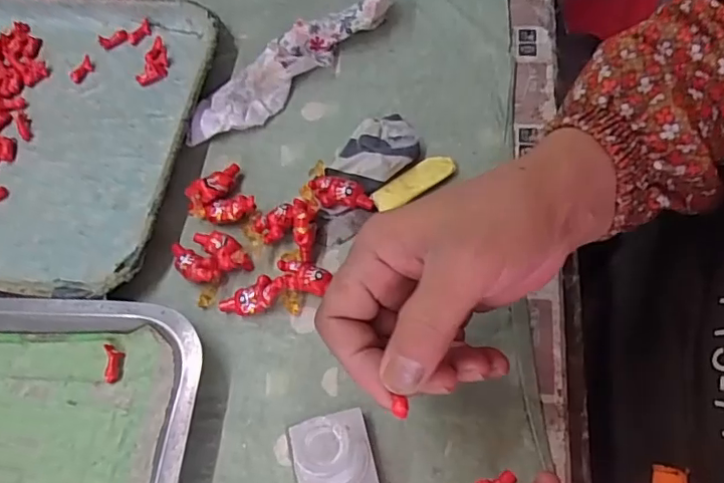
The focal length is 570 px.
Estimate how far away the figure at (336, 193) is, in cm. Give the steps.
Edges: (310, 195), (370, 195)
Actual size ~ 3.9 cm
Size in pixels = 370 - 310 = 60 px
Distance from the camera = focal length * actual size / size in pixels = 570 * 3.9 / 60 = 37.0 cm
